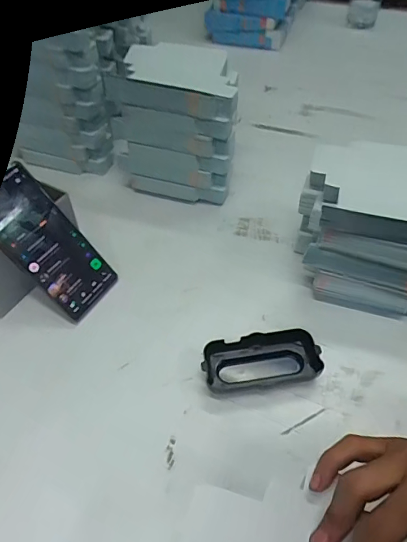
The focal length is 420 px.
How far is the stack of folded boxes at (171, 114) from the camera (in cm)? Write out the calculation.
Edge pixels: (171, 43), (171, 199)
Real size ≈ 21.1 cm
Apparent size = 199 - 43 = 156 px
Distance = focal length * real size / apparent size = 420 * 21.1 / 156 = 56.8 cm
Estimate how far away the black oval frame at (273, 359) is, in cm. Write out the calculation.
Edge pixels: (201, 367), (321, 351)
Real size ≈ 11.8 cm
Apparent size = sqrt((321 - 201)^2 + (367 - 351)^2) = 121 px
Distance = focal length * real size / apparent size = 420 * 11.8 / 121 = 41.0 cm
